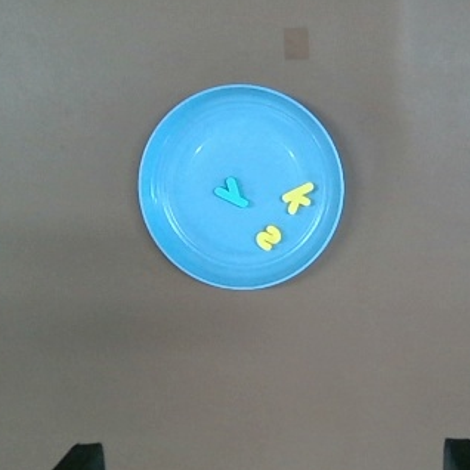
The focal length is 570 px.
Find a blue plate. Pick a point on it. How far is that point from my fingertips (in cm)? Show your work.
Where the fingertips would meet: pixel (277, 452), depth ~ 16.4 cm
Blue plate: pixel (241, 181), depth ~ 56.8 cm
Forward = object depth - fingertip depth = 56.8 - 16.4 = 40.4 cm
Right of the fingertips ~ -6.1 cm
Down from the fingertips ~ -11.6 cm
Total distance = sqrt(forward**2 + right**2 + down**2) = sqrt(40.4**2 + (-6.1)**2 + (-11.6)**2) = 42.5 cm
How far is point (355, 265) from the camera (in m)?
0.59
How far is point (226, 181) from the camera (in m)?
0.56
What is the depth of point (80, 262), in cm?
58.5
